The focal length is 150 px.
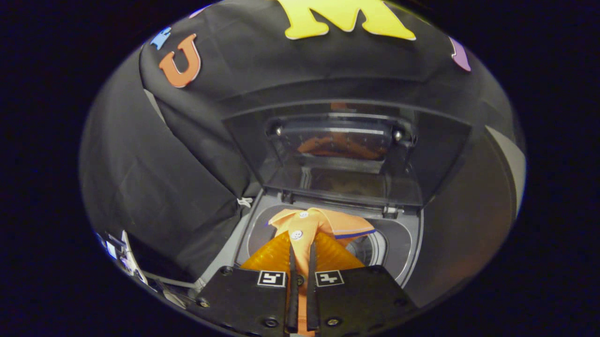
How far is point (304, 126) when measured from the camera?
182 millimetres

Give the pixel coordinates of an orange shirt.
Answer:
[304,227]

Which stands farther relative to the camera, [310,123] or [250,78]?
[250,78]

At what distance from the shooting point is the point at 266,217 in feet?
1.001

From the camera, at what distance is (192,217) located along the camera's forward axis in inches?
31.74

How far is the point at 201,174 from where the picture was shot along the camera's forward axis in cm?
80.8

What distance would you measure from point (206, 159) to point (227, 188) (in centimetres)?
32.3

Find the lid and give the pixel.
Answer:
(346, 150)

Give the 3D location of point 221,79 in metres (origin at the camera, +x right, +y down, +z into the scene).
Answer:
(-0.296, -0.374, 0.380)

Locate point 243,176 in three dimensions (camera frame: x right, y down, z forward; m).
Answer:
(-0.419, 0.050, 0.985)

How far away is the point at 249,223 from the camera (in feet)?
0.973

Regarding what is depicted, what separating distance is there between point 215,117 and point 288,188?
1.757 feet

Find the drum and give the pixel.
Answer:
(370,250)

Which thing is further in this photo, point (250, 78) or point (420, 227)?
point (250, 78)

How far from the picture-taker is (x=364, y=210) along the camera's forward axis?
0.268 m

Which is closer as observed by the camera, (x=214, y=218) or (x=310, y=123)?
(x=310, y=123)

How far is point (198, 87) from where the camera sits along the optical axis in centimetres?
40.1

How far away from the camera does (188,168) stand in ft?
2.362

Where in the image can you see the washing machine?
(412, 248)

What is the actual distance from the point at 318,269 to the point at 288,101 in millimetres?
510

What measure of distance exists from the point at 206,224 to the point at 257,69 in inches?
47.24
